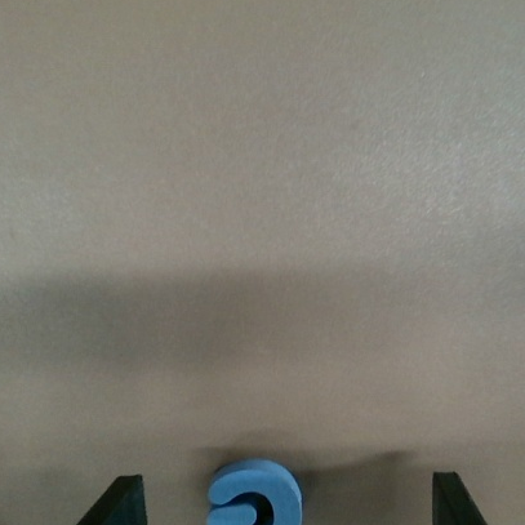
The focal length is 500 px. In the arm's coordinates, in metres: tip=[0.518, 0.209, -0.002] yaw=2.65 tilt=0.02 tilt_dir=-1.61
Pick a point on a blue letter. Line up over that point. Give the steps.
Blue letter: pixel (256, 508)
Where the gripper would land: (288, 484)
Gap right in the picture ~ -0.011 m
Gap up in the picture ~ -0.009 m
Picture right, in the arm's axes = (cos(yaw), sin(yaw)) = (cos(2.65), sin(2.65)) = (-0.882, 0.472)
Picture up, in the arm's axes = (-sin(yaw), cos(yaw)) = (-0.472, -0.882)
Move = gap right * picture right + gap up * picture up = -0.011 * (-0.882, 0.472) + (-0.009) * (-0.472, -0.882) = (0.014, 0.003) m
New position = tip + move = (0.518, 0.209) + (0.014, 0.003) = (0.532, 0.212) m
Length of the move = sqrt(0.014**2 + 0.003**2) = 0.014 m
Already lined up (within 0.02 m)? 0.014 < 0.02, so yes
